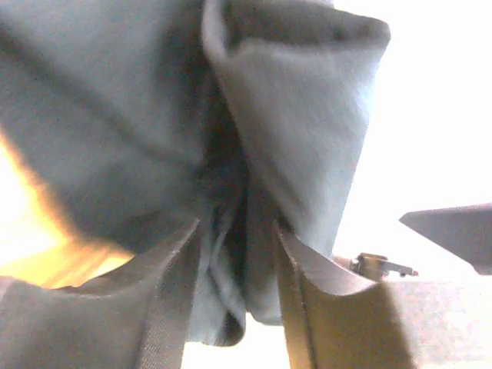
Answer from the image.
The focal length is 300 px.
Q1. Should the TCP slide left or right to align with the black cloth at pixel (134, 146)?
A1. Left.

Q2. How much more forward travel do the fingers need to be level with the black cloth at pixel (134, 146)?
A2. 17 mm.

